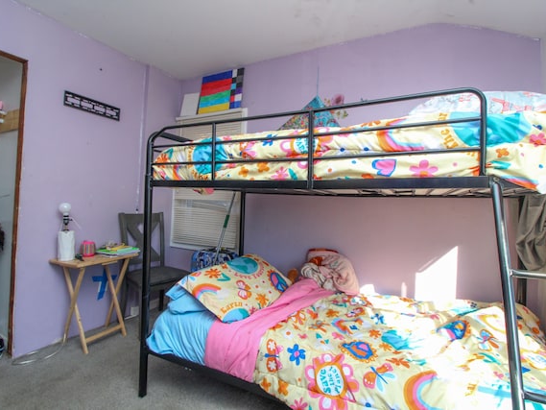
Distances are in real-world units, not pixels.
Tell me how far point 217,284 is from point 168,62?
241 centimetres

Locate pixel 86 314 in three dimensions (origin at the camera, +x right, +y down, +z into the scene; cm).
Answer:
(-166, 97, 267)

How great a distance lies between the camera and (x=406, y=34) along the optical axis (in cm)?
237

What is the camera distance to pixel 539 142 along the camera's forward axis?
3.33ft

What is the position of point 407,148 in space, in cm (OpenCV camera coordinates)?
(53, -22, 118)

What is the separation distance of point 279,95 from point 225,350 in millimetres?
2252

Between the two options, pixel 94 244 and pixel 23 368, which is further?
pixel 94 244

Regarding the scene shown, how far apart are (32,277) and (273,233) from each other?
1.96 metres

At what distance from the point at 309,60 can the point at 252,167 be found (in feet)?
5.62

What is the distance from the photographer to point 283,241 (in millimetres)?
2829

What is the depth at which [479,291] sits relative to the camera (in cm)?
213

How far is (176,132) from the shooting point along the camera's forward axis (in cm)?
351

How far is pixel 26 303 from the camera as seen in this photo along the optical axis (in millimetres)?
2246

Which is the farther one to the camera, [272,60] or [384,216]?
[272,60]

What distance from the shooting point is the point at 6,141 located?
7.71ft

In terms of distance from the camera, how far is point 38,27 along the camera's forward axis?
225 centimetres

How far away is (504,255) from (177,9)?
8.05 feet

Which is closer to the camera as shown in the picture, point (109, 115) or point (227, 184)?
point (227, 184)

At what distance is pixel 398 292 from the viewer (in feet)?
7.69

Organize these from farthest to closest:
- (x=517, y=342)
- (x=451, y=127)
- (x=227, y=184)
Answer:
(x=227, y=184)
(x=451, y=127)
(x=517, y=342)

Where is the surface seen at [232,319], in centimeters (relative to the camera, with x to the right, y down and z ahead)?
(-23, 63, 167)

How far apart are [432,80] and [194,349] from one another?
246 cm

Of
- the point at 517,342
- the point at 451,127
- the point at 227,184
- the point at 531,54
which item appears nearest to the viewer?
the point at 517,342
